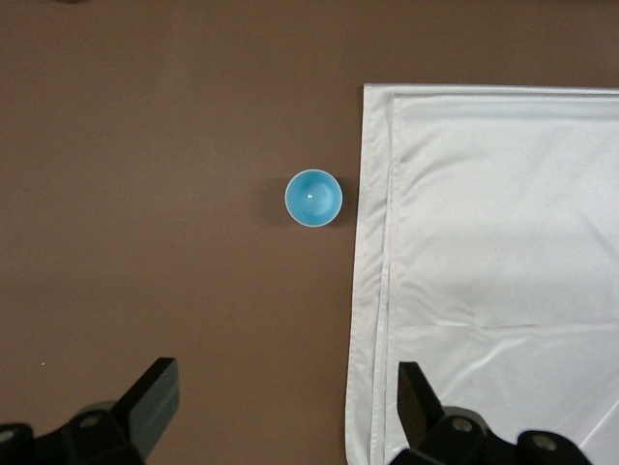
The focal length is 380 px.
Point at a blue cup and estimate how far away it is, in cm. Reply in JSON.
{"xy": [312, 196], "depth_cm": 58.1}
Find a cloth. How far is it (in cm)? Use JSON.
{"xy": [486, 252], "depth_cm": 57.7}
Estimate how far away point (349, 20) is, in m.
0.559
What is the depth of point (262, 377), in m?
0.611
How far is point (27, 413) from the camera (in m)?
0.632
